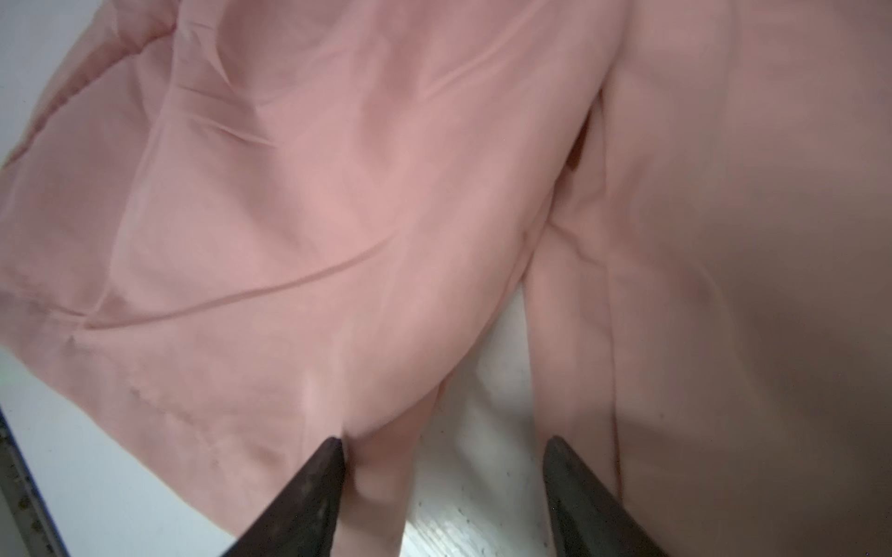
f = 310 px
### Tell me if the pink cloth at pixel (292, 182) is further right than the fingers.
no

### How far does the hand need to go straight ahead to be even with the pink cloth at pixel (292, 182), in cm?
7.6

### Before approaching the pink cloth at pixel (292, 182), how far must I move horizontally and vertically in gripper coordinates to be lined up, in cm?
left 6.3, up 6.0

